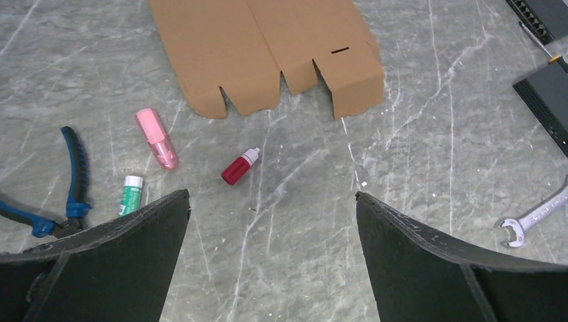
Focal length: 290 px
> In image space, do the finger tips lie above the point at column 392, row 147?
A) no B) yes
A
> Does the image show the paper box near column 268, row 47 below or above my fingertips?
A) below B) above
B
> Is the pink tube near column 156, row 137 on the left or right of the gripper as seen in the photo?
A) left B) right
A
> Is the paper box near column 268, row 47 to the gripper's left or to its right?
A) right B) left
B
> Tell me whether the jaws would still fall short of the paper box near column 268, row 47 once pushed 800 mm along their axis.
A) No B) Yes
A
